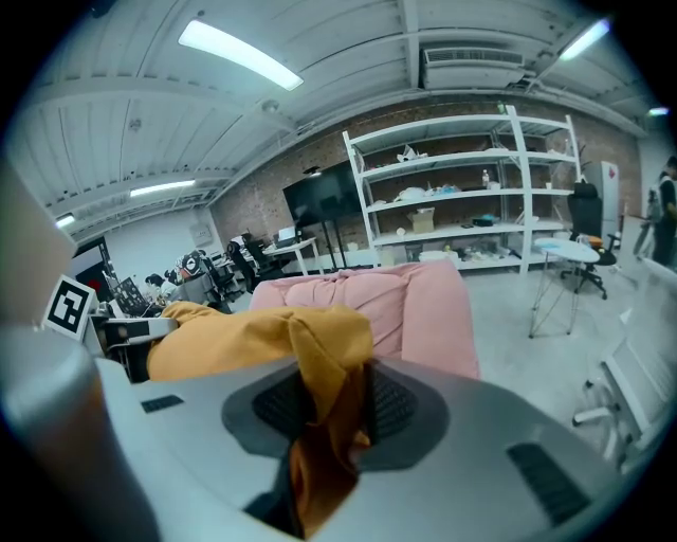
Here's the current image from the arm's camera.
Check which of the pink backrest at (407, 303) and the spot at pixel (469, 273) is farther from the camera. spot at pixel (469, 273)
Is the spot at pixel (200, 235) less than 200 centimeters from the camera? nope
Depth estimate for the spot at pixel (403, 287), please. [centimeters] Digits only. 39
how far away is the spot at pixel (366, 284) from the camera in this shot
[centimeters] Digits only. 42
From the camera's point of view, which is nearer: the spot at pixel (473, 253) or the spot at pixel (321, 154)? spot at pixel (473, 253)
